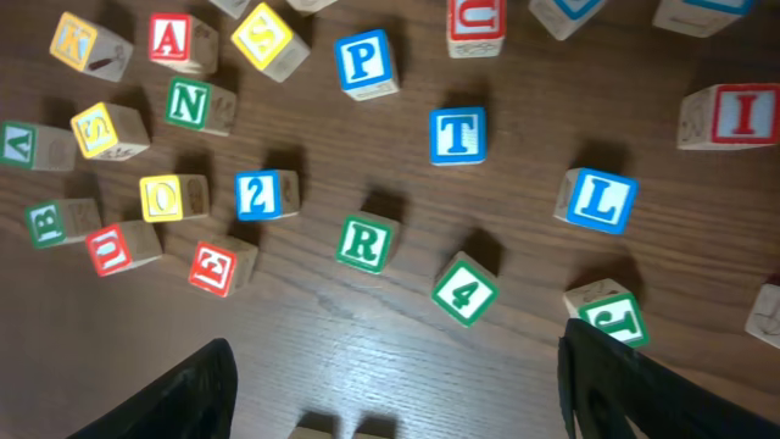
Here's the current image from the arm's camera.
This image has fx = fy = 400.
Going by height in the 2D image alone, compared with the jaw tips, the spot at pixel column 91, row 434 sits lower.
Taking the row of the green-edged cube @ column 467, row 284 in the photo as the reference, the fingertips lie below it.
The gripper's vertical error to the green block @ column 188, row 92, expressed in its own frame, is 4.0 centimeters up.
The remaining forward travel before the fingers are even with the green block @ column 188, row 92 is 18.7 centimeters.
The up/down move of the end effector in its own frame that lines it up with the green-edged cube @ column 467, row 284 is 5.8 centimeters down.
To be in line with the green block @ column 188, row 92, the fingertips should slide 12.7 centimeters to the left.
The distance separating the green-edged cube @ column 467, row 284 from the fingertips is 14.0 centimeters.
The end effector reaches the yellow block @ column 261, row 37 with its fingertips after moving 7.7 centimeters to the left, 7.2 centimeters up and 18.9 centimeters forward.
